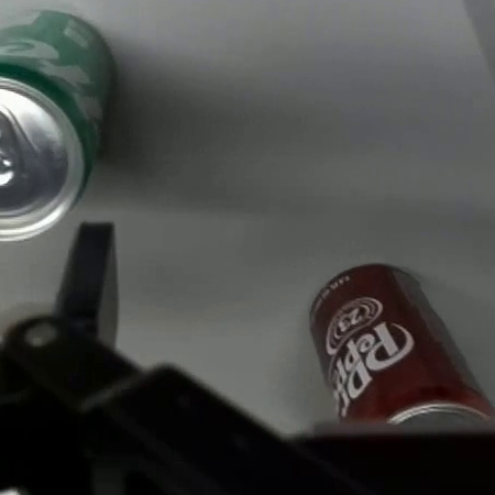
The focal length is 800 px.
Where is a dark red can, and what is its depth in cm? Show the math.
Pixel: (391, 360)
Edges: (332, 395), (445, 328)
Apparent span = sqrt((445 - 332)^2 + (395 - 328)^2) = 131 px
True span ≈ 5.4 cm
Depth = focal length * true span / apparent span = 800 * 5.4 / 131 = 33.0 cm
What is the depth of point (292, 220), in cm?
36.8
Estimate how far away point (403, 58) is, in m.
0.342
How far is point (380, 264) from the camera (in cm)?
37.3
